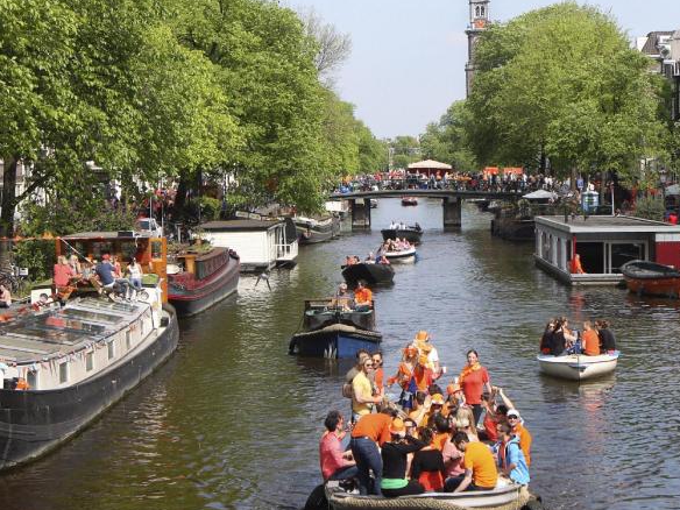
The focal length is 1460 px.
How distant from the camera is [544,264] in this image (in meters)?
76.7

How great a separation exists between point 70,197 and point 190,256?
1494 cm

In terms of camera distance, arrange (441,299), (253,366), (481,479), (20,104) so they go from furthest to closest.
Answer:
(441,299), (253,366), (20,104), (481,479)

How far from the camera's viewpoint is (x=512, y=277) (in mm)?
71438

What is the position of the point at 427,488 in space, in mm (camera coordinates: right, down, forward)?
(1281, 3404, 21245)

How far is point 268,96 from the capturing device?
78640 mm

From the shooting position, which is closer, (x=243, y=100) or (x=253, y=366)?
(x=253, y=366)

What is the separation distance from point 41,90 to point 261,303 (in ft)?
79.4

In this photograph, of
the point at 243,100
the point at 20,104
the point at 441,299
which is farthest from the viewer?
the point at 243,100

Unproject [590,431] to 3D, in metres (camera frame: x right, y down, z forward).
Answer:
(5.45, 3.84, 31.48)

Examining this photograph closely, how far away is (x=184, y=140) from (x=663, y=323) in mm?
17486

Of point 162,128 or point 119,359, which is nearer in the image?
point 119,359

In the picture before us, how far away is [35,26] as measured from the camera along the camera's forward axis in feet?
111

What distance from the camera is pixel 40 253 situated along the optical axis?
54.8m

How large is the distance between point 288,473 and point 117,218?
107 feet

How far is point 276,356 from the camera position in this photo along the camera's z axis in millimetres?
43990

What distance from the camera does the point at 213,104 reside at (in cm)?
6536

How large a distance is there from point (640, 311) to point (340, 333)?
16.2 m

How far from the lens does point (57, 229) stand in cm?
5614

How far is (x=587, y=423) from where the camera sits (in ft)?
106

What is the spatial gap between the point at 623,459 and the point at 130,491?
960 centimetres

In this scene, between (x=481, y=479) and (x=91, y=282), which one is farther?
(x=91, y=282)

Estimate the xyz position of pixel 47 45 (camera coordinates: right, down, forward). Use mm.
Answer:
(-7158, -5120, 36186)
